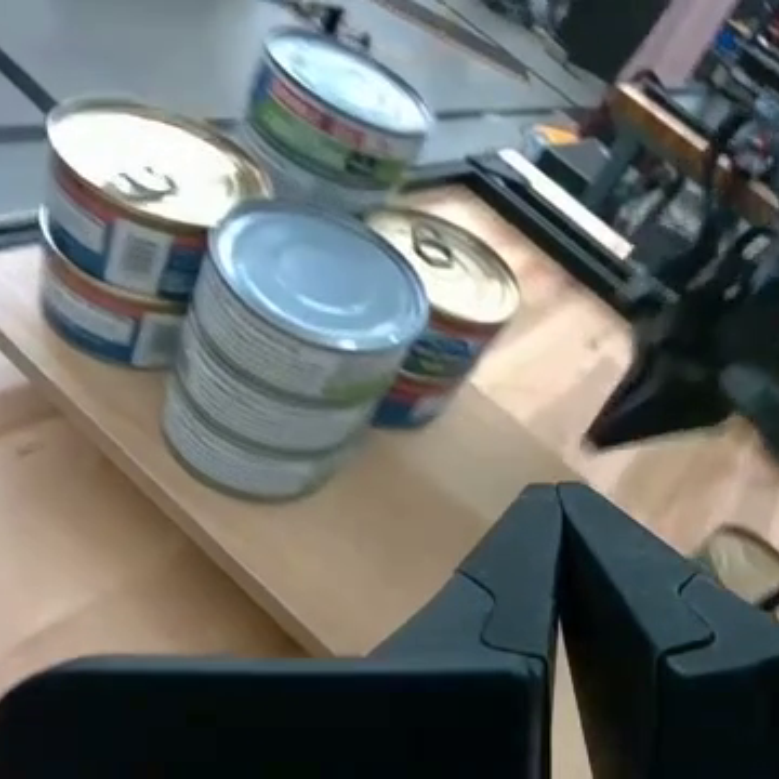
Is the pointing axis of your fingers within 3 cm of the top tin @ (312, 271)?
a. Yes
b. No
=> b. No
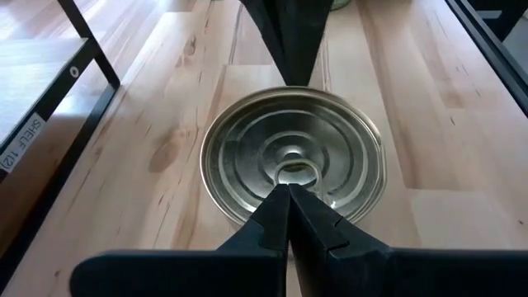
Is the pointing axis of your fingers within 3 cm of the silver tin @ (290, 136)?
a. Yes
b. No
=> a. Yes
